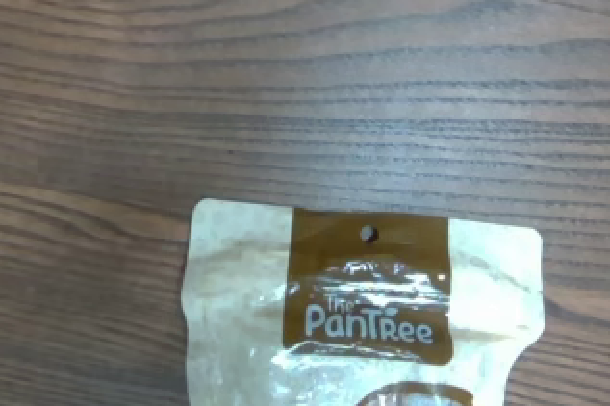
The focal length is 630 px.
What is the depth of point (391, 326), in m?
0.259
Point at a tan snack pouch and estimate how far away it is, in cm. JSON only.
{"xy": [368, 312], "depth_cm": 26.0}
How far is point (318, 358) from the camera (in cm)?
25.4
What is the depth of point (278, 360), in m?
0.257
